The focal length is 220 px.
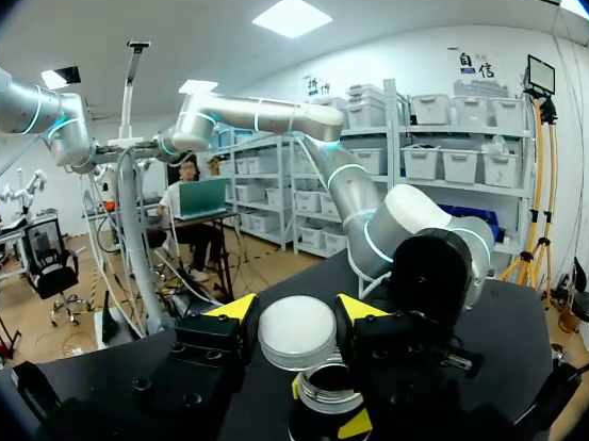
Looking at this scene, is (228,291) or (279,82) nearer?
(228,291)

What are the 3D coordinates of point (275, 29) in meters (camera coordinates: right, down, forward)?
(-0.221, -2.066, 1.771)

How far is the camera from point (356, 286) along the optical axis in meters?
0.54

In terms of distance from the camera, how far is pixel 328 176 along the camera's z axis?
50.4 cm

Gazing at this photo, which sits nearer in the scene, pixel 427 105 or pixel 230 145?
pixel 427 105

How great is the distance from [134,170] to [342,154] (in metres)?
0.87

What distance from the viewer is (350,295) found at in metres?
0.50

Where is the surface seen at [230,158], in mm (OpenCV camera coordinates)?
(-939, -911, 3116)

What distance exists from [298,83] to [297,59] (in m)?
0.38

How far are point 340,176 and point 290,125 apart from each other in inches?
9.08

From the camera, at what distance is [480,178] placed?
1165mm

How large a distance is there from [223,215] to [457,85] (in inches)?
92.18

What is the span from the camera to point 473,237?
225 mm

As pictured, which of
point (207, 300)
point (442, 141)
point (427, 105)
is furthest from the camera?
point (442, 141)

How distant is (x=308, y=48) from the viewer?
2.26 metres

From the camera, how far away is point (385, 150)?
5.631 ft

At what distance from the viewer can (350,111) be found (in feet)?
5.78

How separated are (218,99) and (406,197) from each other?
1.824 ft

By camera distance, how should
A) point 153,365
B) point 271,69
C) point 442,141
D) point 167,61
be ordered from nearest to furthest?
1. point 153,365
2. point 442,141
3. point 167,61
4. point 271,69

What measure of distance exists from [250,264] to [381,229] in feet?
6.84

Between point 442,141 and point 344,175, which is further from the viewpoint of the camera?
point 442,141

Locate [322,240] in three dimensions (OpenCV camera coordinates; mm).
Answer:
(272, 194, 2200)

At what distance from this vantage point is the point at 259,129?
23.71 inches
